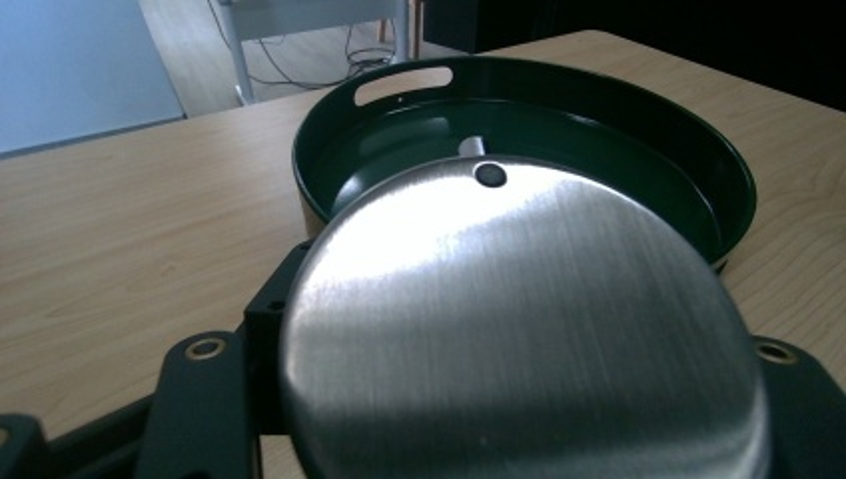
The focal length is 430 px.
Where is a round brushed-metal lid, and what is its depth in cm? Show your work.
Location: (515, 344)
Edge pixels: (286, 317), (739, 317)
Apparent span = 739 - 286 = 453 px
True span ~ 6.8 cm
Distance = focal length * true span / apparent span = 430 * 6.8 / 453 = 6.5 cm
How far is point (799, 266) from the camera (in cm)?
27.8
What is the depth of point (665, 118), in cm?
35.5
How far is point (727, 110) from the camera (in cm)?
45.0
